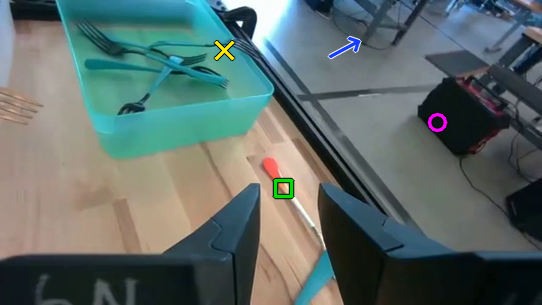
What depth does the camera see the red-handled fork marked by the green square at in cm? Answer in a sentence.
The red-handled fork marked by the green square is at a depth of 31.0 centimetres.
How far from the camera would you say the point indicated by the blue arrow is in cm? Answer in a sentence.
Measured from the camera, the point indicated by the blue arrow is 306.0 centimetres away.
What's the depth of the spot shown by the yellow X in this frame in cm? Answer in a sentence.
From where the picture was taken, the spot shown by the yellow X is about 37.6 centimetres away.
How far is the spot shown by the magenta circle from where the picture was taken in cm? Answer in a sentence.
The z-distance from the camera to the spot shown by the magenta circle is 216.8 centimetres.
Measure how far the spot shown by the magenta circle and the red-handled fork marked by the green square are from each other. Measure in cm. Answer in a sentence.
As the crow flies, the spot shown by the magenta circle to the red-handled fork marked by the green square is 228.9 centimetres.
